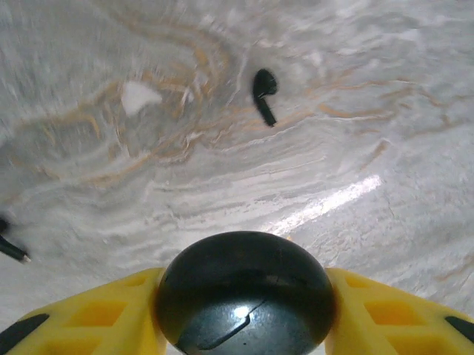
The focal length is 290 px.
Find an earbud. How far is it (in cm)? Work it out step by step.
Position in the image: (265, 85)
Endpoints: (265, 69), (265, 121)
Size in pixels = 121 - 69 = 52 px
Actual size ≈ 2.9 cm
Depth = focal length · actual size / size in pixels = 290 · 2.9 / 52 = 16.2 cm
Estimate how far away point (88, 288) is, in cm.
18.6
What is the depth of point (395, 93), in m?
0.179
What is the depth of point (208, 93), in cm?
16.8
